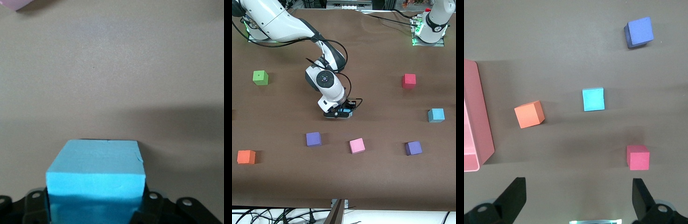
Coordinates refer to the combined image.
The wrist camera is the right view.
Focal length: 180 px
shallower of point 556,161 and the orange cube located at 529,114: orange cube located at 529,114
the free blue block located at 594,99 depth from viewpoint (mm): 508
farther from camera (point 502,131 vs point 646,58): point 502,131
the red cube located at 637,157 depth estimate (mm): 534
Euclidean distance the free blue block located at 594,99 to the red cube located at 637,157 (mm): 222
lens-to-point 479,163 distance (mm): 531
deeper of point 685,50 and point 559,195: point 559,195
camera range to point 635,100 (mm): 558
